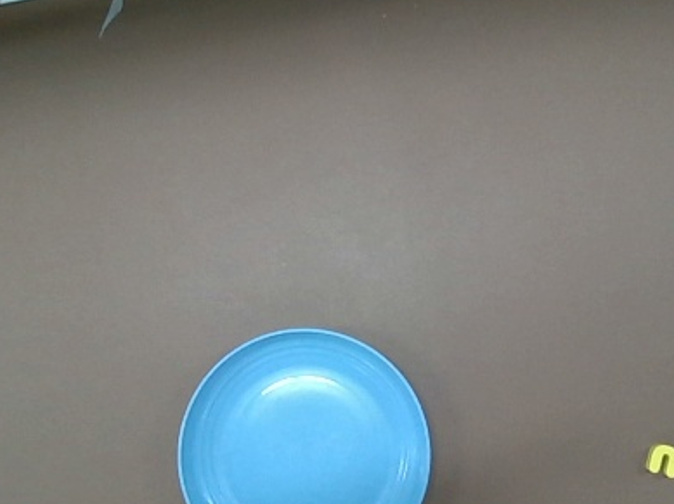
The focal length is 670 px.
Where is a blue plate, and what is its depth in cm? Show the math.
Location: (304, 439)
Endpoints: (179, 456), (428, 456)
Span in the image = 428 - 179 = 249 px
Actual span ~ 19.6 cm
Depth = focal length * actual span / span in the image = 670 * 19.6 / 249 = 52.7 cm
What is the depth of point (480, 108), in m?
0.570
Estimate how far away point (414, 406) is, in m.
0.526
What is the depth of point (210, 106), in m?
0.573
